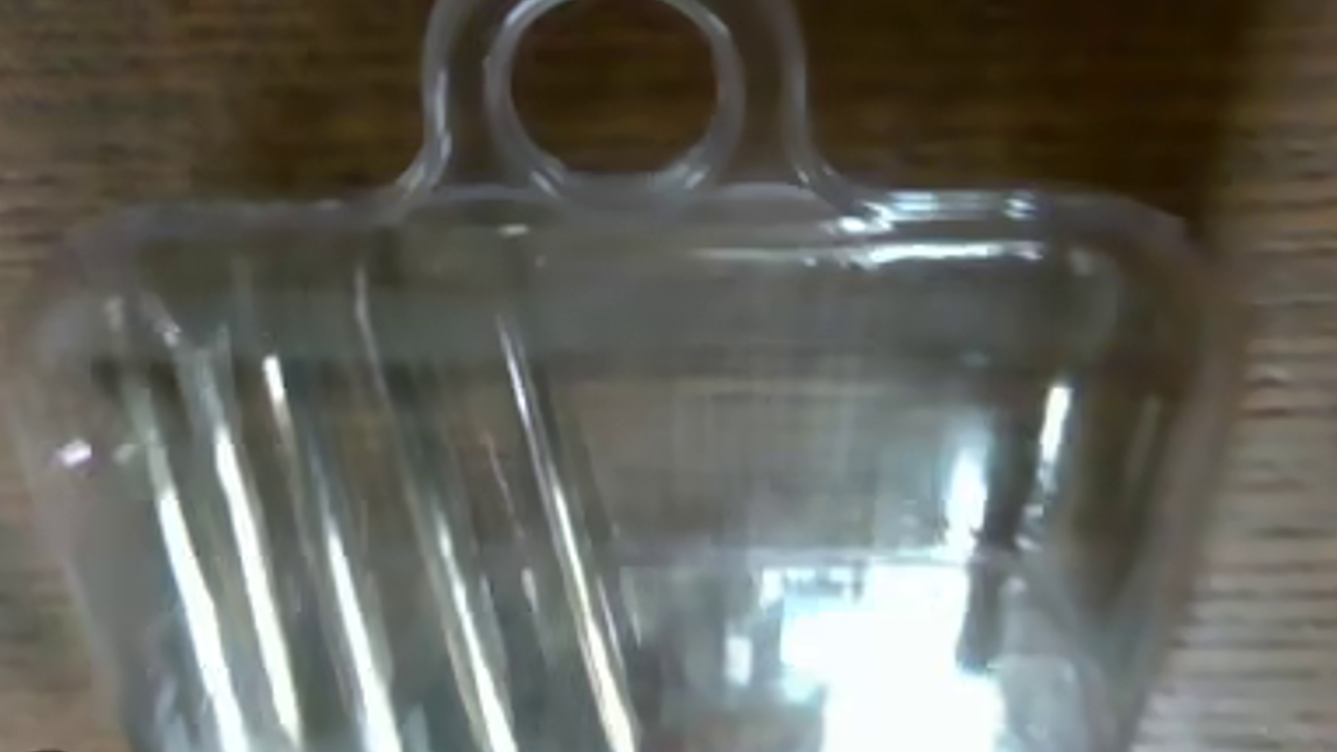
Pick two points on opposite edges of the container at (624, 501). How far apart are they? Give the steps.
True size ≈ 9.5 cm
Edge pixels: (29, 461), (1209, 461)
Size in pixels = 1209 - 29 = 1180 px
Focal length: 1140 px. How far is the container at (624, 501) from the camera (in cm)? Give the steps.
Depth = focal length · true size / size in pixels = 1140 · 9.5 / 1180 = 9.2 cm
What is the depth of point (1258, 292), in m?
0.083
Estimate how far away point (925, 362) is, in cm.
8.6
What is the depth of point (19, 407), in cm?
8.8
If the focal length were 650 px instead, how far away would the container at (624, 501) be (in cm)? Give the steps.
Depth = focal length · true size / size in pixels = 650 · 9.5 / 1180 = 5.2 cm
